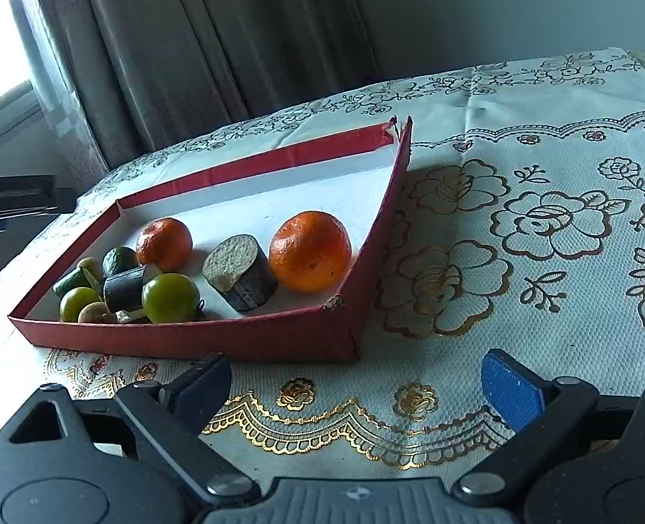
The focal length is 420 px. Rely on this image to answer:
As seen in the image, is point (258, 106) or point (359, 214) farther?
point (258, 106)

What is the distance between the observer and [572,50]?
81.7 cm

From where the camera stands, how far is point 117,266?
0.996ft

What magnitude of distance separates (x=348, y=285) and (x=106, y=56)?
0.854 m

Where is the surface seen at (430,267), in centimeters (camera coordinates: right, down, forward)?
(5.5, 0.3, 21.5)

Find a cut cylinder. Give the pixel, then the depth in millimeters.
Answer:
(240, 272), 222 millimeters

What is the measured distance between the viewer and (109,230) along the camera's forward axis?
1.363 feet

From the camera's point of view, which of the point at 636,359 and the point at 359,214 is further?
the point at 359,214

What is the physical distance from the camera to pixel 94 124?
0.771m

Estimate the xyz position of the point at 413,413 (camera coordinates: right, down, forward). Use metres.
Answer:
(0.034, 0.057, 0.153)

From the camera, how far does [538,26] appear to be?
2.737ft

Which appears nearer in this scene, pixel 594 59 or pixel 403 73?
pixel 594 59

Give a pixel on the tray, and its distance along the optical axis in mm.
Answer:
(189, 330), 196 mm

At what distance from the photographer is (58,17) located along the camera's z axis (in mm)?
650

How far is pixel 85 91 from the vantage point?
2.415 ft

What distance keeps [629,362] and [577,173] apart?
15.1 cm

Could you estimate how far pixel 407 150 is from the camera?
28.2 centimetres

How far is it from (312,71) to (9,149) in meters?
0.840

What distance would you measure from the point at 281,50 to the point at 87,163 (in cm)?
57.5

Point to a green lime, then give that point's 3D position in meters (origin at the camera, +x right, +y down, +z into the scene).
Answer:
(170, 297), at (-0.087, 0.020, 0.235)

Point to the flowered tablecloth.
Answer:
[591,247]
